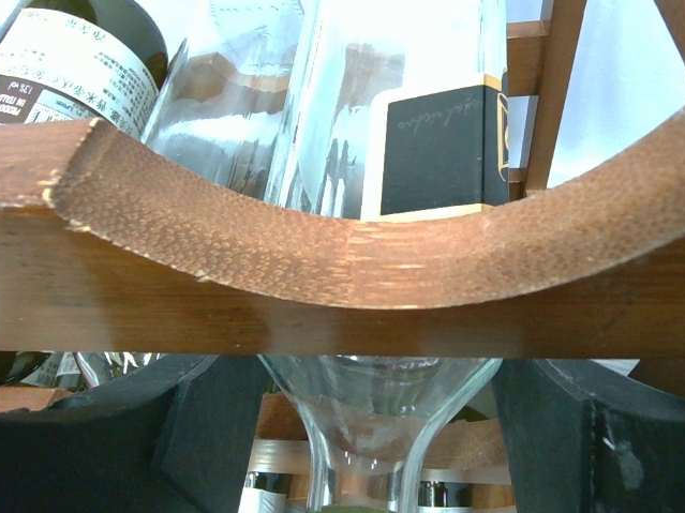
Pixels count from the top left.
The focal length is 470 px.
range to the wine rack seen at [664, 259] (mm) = 47
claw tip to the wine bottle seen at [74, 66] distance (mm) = 187
